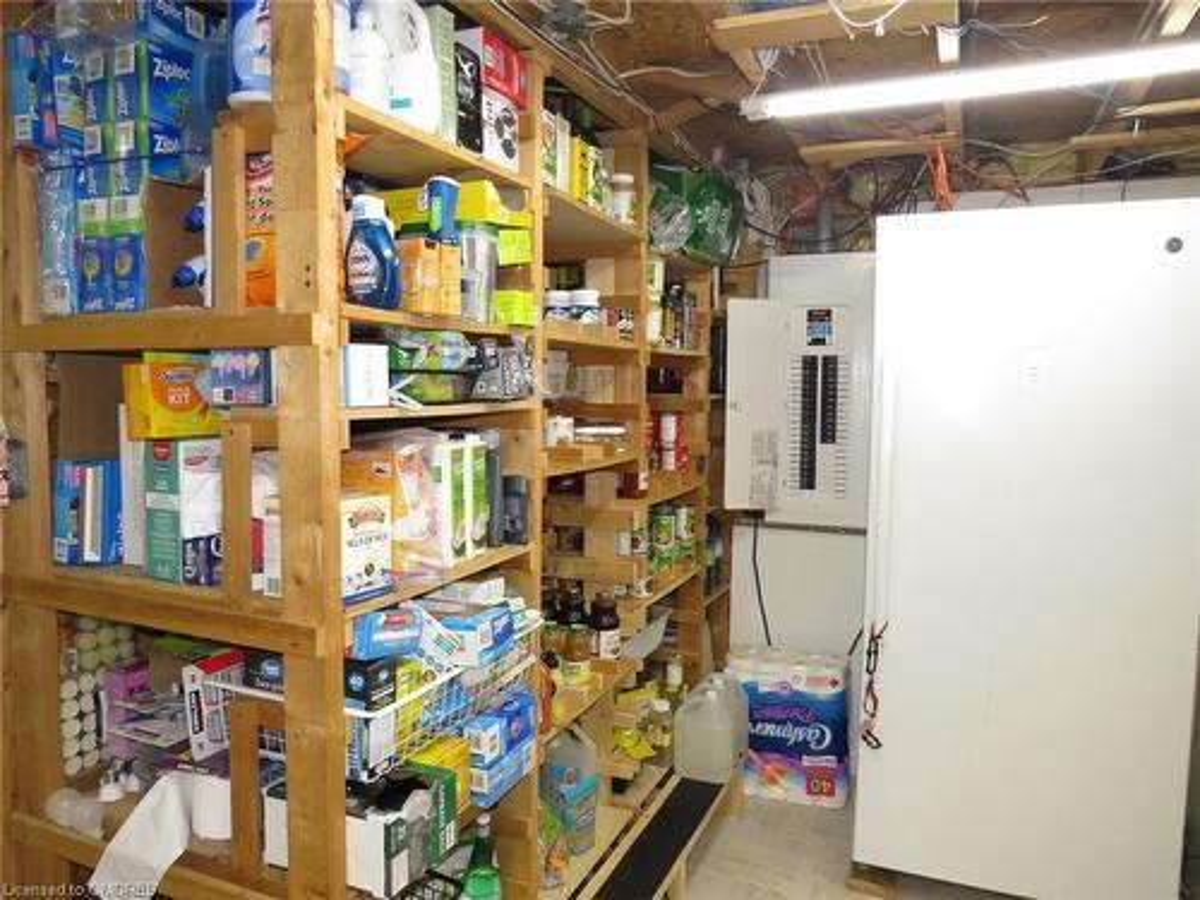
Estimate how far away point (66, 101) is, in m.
1.459
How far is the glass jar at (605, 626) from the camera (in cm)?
234.0
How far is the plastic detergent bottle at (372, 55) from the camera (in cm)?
134.1
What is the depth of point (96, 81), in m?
1.441
